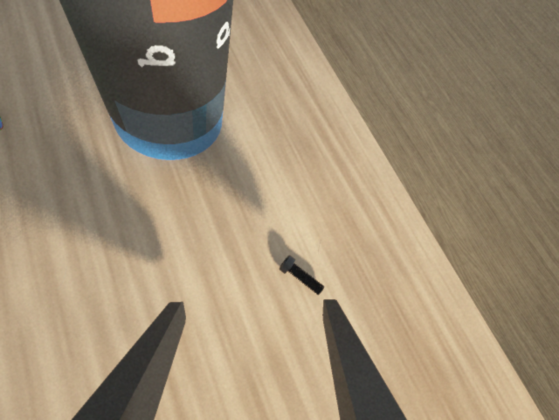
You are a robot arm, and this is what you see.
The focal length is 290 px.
The depth at the bolt near (x=300, y=275) is 14.5 centimeters.
The spot at pixel (x=369, y=77) and the bolt near (x=300, y=275) are 164.8 centimeters apart.
In this photo, of the spot at pixel (x=420, y=171) and the spot at pixel (x=308, y=290), the more distant one is the spot at pixel (x=420, y=171).
Of the spot at pixel (x=98, y=23) and the spot at pixel (x=369, y=77), the shallower in depth is the spot at pixel (x=98, y=23).
From where the picture was taken, the spot at pixel (x=429, y=170) is about 139.4 centimeters away.
The camera is separated from the spot at pixel (x=435, y=311) by 16.2 centimeters.
Relative to the camera, the spot at pixel (x=503, y=283) sits at a depth of 124.7 centimeters.
